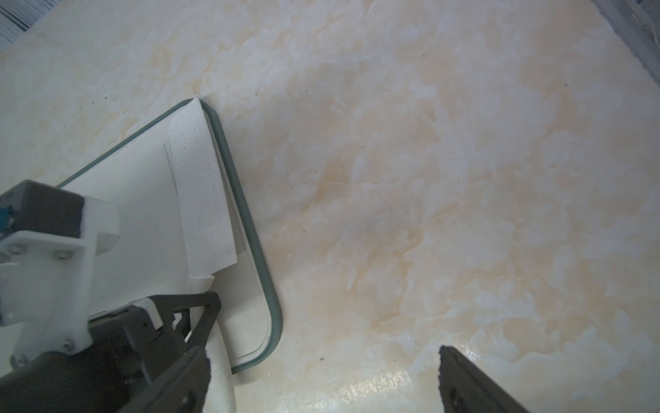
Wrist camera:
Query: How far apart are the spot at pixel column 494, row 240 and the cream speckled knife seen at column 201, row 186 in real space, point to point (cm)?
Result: 27.9 centimetres
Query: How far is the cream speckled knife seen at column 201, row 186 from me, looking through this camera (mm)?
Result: 249 millimetres
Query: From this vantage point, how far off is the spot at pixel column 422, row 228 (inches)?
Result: 7.7 inches
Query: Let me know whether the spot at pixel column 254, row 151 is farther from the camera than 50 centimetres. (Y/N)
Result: N
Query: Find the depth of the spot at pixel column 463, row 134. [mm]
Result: 197 millimetres
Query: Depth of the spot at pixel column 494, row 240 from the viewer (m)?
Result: 0.181 metres
